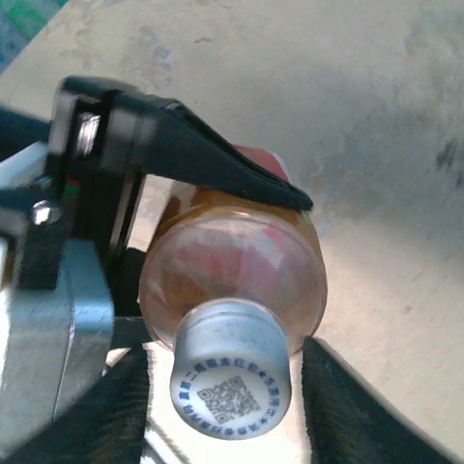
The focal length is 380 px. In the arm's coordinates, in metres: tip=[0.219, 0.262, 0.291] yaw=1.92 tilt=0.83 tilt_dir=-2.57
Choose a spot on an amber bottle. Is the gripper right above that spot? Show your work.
Amber bottle: at (234, 262)
Spot straight below the gripper: (226, 358)
Error right in the image: about -0.001 m
Error up in the image: about 0.029 m
Image right, in the arm's axes = (cos(yaw), sin(yaw)) = (cos(1.92), sin(1.92)) = (-0.342, 0.940)
Image up, in the arm's axes = (-sin(yaw), cos(yaw)) = (-0.940, -0.342)
Move = error right * image right + error up * image up = -0.001 * (-0.342, 0.940) + 0.029 * (-0.940, -0.342) = (-0.027, -0.011) m
New position = tip + move = (0.219, 0.262) + (-0.027, -0.011) = (0.192, 0.251) m
Length of the move = sqrt((-0.027)^2 + (-0.011)^2) = 0.029 m
Lined up (within 0.02 m)? 0.029 >= 0.02, so no
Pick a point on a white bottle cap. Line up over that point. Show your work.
White bottle cap: at (230, 383)
Spot straight below the gripper: (226, 358)
Error right in the image: about 0.002 m
Error up in the image: about -0.005 m
Image right, in the arm's axes = (cos(yaw), sin(yaw)) = (cos(1.92), sin(1.92)) = (-0.342, 0.940)
Image up, in the arm's axes = (-sin(yaw), cos(yaw)) = (-0.940, -0.342)
Move = error right * image right + error up * image up = 0.002 * (-0.342, 0.940) + (-0.005) * (-0.940, -0.342) = (0.004, 0.004) m
New position = tip + move = (0.219, 0.262) + (0.004, 0.004) = (0.223, 0.266) m
Length of the move = sqrt(0.004^2 + 0.004^2) = 0.006 m
Lined up already (within 0.02 m)? 0.006 < 0.02, so yes
